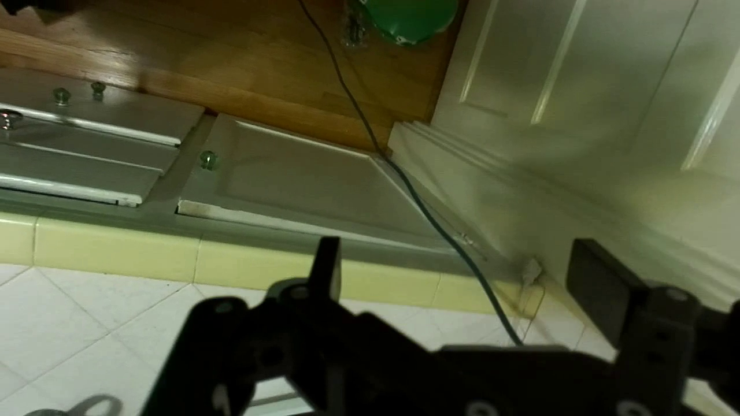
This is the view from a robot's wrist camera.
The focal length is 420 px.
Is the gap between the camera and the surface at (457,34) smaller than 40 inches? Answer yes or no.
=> No
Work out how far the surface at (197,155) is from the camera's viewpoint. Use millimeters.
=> 858 millimeters
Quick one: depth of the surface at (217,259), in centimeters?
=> 49.3 centimeters
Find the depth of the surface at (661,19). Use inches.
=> 27.2 inches
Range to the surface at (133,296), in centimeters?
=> 48.6 centimeters
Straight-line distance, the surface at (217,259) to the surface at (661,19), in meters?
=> 0.770 meters
